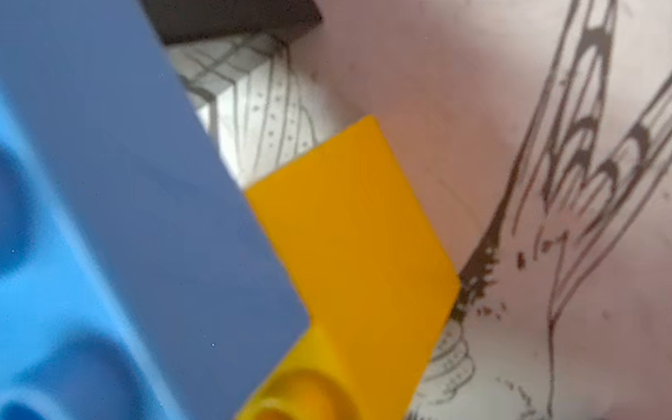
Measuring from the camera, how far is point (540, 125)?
0.08 m

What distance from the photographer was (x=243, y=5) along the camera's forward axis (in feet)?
0.26

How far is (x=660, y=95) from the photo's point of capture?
7.5cm

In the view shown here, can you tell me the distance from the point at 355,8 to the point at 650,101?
4.8 centimetres

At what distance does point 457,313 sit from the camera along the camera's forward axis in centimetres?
10.0

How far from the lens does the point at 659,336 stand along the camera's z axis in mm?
87

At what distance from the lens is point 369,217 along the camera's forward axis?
0.08 meters

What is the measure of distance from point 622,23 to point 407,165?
1.56 inches

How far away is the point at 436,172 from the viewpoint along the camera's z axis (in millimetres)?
93

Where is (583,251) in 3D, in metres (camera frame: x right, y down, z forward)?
(0.040, 0.006, 0.087)

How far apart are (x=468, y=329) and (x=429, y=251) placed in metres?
0.02

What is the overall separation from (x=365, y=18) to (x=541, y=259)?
47 mm

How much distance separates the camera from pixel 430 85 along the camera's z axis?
89mm

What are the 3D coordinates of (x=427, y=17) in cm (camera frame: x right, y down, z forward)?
(1.5, -2.9, 8.6)

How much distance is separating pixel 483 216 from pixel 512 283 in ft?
0.04

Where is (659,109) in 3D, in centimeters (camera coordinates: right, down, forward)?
(4.7, -1.4, 7.6)

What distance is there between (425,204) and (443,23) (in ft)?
0.09

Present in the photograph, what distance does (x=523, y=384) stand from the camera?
0.326 feet
